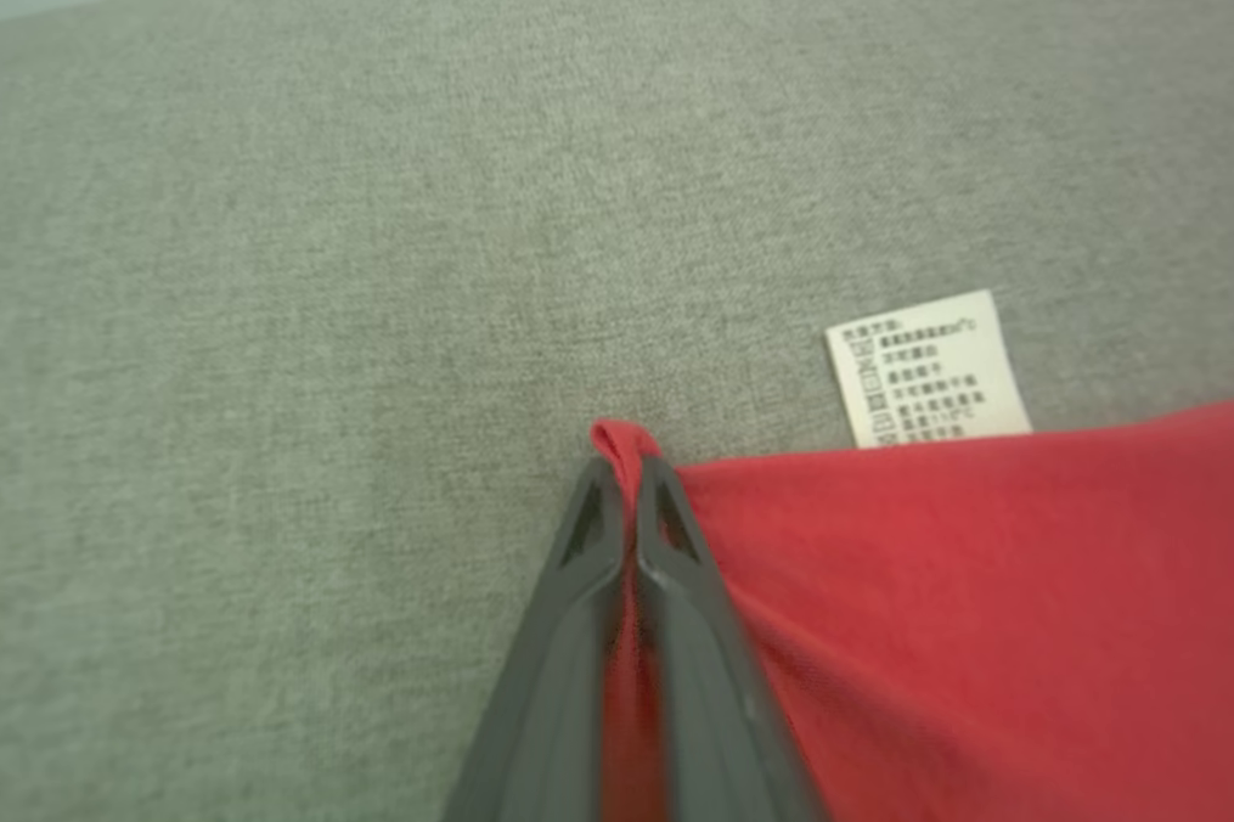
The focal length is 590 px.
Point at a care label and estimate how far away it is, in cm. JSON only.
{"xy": [928, 369], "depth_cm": 9.8}
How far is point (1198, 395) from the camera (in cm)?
9.4
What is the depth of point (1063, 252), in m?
0.106
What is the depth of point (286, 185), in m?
0.109
